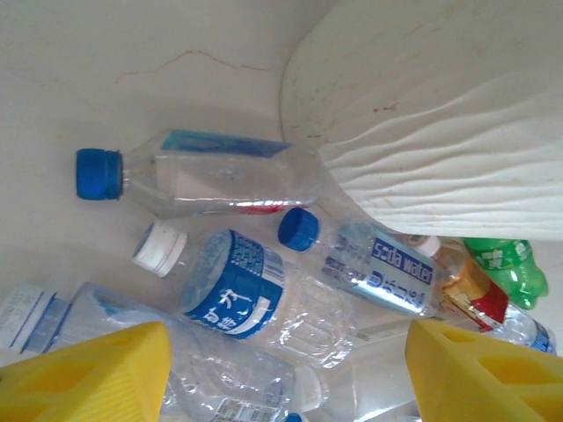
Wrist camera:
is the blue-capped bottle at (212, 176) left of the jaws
Yep

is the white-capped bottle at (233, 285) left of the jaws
Yep

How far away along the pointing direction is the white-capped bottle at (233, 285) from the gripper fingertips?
9.6 cm

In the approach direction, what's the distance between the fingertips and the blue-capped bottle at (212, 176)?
13.5 cm

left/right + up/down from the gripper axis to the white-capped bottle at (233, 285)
Left by 3.1 cm, down by 5.7 cm

